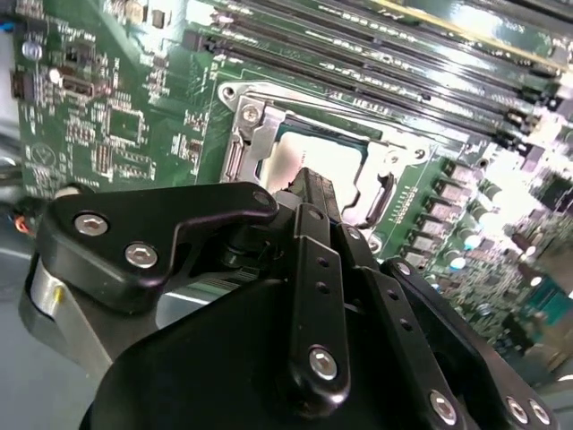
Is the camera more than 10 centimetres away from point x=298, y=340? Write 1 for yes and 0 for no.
0

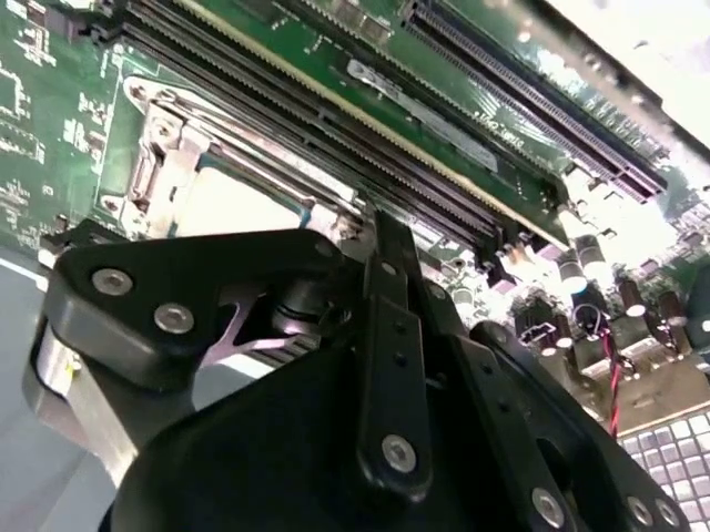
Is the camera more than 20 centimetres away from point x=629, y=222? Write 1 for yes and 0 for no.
0

